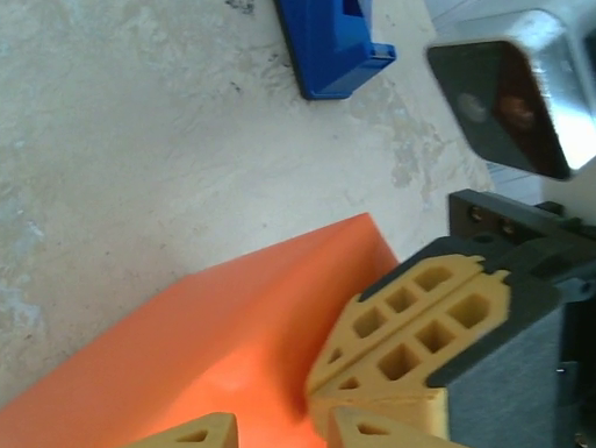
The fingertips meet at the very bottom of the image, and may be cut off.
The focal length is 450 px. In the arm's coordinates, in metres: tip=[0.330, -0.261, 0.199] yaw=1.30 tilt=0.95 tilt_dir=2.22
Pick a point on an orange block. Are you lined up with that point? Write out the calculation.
Orange block: at (229, 340)
Spot straight below the gripper: (188, 415)
Gap right in the image ≈ 0.013 m
Gap up in the image ≈ 0.021 m
Image right, in the arm's axes = (cos(yaw), sin(yaw)) = (cos(1.30), sin(1.30)) = (0.267, 0.964)
Image up, in the arm's axes = (-sin(yaw), cos(yaw)) = (-0.964, 0.267)
Move = gap right × image right + gap up × image up = 0.013 × (0.267, 0.964) + 0.021 × (-0.964, 0.267) = (-0.017, 0.018) m
Target = tip + move = (0.330, -0.261) + (-0.017, 0.018) = (0.313, -0.243) m
Length of the move = √((-0.017)² + 0.018²) = 0.025 m
Lined up (within 0.02 m)? 0.025 ≥ 0.02, so no
